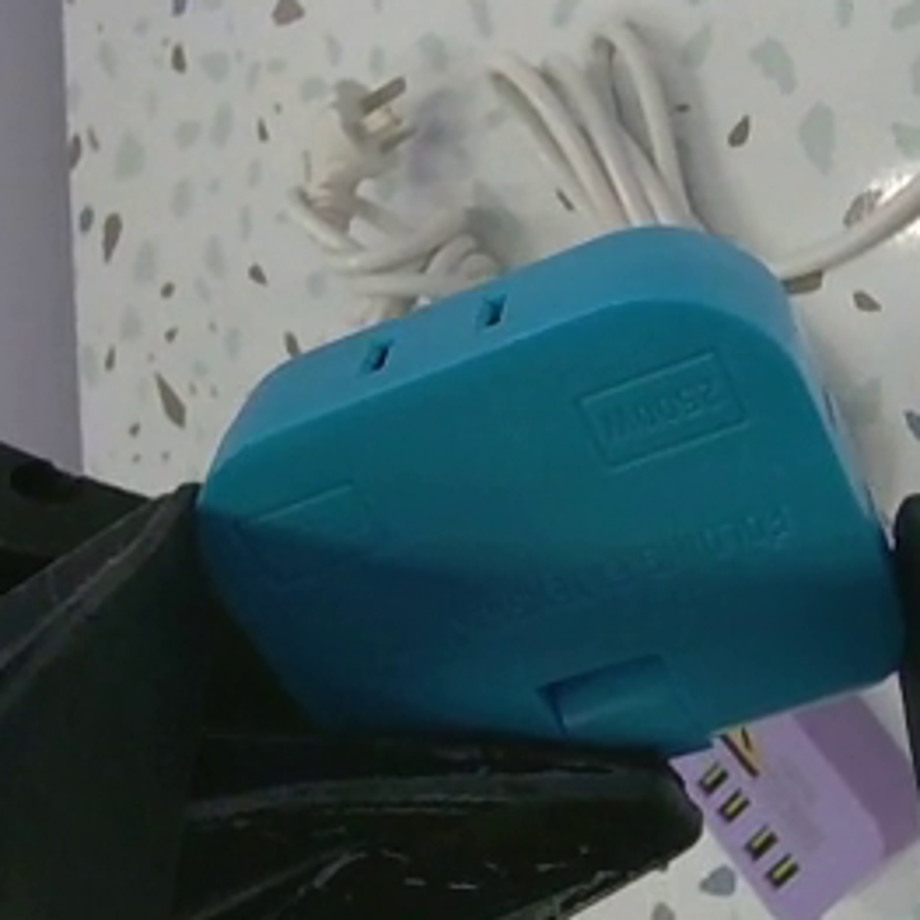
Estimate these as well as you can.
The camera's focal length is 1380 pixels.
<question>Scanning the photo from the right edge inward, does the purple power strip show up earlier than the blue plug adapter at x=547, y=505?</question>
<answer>Yes.</answer>
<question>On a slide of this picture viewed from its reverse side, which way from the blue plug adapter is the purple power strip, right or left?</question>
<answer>Left.</answer>
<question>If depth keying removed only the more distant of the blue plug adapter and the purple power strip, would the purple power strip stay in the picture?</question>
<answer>No.</answer>
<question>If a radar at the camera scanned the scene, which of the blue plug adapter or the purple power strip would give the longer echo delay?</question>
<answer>The purple power strip.</answer>
